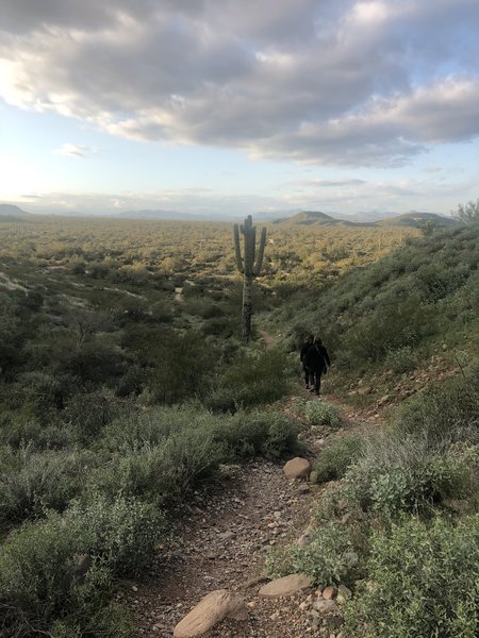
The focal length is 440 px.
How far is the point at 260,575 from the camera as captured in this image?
3863mm

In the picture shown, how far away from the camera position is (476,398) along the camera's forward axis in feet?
18.0

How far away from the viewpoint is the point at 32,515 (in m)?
4.70

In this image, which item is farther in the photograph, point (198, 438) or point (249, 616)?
point (198, 438)

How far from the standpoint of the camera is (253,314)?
98.9 ft

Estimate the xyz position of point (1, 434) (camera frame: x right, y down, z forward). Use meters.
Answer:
(-3.93, 1.91, 7.28)

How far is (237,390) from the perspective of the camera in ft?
34.8

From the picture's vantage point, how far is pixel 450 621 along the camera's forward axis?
6.93 ft

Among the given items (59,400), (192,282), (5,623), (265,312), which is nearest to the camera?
(5,623)

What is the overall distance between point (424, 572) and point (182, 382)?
9.86 m

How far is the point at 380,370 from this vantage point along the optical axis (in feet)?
34.7

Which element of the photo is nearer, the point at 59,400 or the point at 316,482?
the point at 316,482

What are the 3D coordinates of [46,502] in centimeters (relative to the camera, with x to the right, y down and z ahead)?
(-208, 197, 474)

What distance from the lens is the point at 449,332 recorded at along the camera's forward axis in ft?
33.9

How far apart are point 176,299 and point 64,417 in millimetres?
26193

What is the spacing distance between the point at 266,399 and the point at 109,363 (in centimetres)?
695

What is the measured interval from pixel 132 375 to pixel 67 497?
8959 mm

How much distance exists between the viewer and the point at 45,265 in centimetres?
4738

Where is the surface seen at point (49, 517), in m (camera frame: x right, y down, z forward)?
(-1.69, 1.77, 3.93)

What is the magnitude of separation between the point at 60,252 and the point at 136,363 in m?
49.9

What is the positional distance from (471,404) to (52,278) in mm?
37288

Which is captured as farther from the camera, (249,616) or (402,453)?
(402,453)

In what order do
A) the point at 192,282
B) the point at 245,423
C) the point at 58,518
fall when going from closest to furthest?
the point at 58,518 < the point at 245,423 < the point at 192,282
